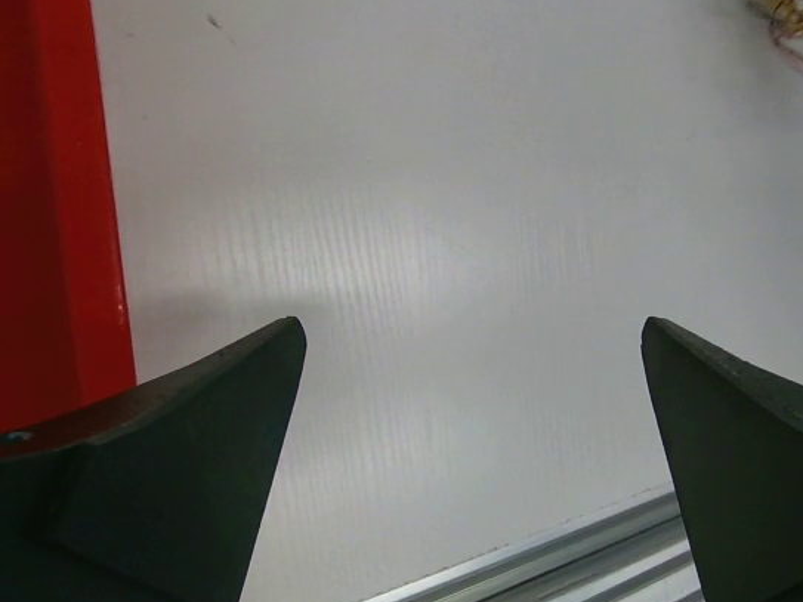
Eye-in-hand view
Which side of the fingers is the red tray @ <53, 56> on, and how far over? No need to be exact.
Left by 11 cm.
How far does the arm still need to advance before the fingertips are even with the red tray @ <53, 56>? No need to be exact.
7 cm.
